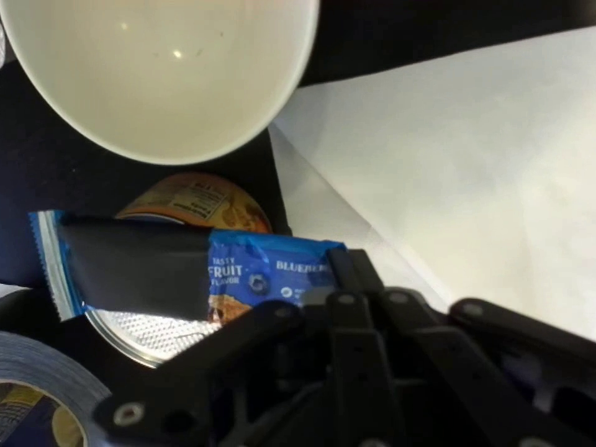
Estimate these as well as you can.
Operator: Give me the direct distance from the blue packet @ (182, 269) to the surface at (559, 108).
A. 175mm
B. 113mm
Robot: A.
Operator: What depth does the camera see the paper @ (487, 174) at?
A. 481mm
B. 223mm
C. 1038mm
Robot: B.
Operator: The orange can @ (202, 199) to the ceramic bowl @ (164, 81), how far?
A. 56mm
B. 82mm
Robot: A.
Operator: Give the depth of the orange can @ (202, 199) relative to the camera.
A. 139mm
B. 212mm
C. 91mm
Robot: B.
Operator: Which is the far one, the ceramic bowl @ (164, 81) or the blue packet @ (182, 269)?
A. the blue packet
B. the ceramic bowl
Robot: B.
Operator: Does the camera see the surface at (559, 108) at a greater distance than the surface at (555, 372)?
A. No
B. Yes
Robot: B.
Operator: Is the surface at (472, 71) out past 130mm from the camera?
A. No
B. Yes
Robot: B.
